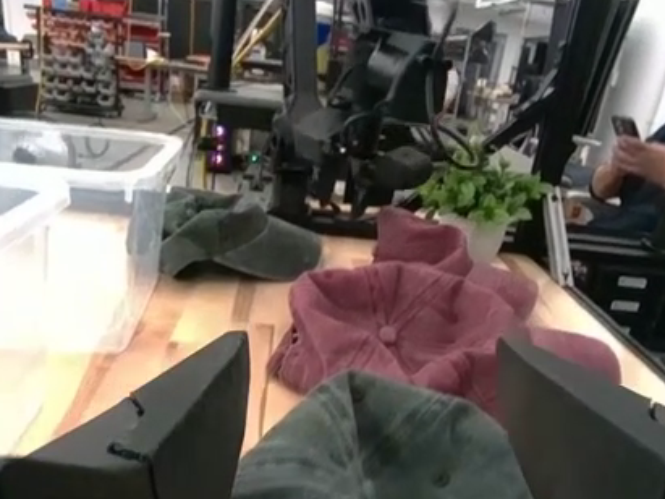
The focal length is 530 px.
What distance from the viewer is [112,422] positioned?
2.64 inches

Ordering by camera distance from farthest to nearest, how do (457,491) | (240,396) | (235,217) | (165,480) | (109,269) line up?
1. (235,217)
2. (109,269)
3. (457,491)
4. (240,396)
5. (165,480)

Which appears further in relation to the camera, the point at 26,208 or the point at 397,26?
the point at 397,26

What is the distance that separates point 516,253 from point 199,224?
1.389 ft

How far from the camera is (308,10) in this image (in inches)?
23.11

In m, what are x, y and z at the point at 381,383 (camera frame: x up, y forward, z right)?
(-0.078, 0.303, 0.028)

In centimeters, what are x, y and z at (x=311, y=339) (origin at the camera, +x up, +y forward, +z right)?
(-6.8, 39.2, -1.6)

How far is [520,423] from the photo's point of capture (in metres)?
0.094

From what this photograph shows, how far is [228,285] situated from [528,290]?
30.2 cm

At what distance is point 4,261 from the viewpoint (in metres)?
0.270

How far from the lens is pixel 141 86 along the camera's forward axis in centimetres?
424.6

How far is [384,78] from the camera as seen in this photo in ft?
1.676

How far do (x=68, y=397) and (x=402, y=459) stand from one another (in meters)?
0.221

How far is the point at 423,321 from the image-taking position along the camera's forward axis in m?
0.476

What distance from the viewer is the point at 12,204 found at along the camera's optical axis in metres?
0.340

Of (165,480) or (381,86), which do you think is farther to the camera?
(381,86)

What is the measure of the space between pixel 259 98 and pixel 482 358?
0.637 metres

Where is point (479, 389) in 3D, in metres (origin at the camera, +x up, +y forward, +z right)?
(-0.102, 0.379, 0.108)

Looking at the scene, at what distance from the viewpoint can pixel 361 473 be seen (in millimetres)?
257

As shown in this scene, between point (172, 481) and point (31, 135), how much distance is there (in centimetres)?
51.6

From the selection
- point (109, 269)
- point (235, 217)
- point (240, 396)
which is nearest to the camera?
point (240, 396)

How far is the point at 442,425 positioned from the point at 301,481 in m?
0.099

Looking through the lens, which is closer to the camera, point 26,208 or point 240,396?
point 240,396
